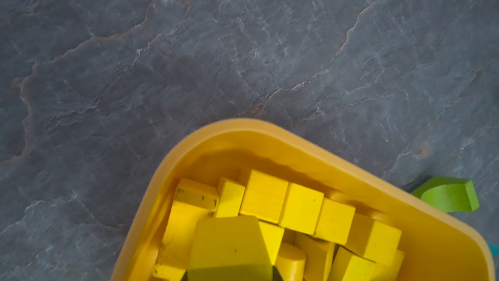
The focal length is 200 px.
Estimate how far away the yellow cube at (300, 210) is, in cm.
13.6
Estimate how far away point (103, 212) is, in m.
0.15
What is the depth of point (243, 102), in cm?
16.7
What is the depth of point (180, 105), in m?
0.16
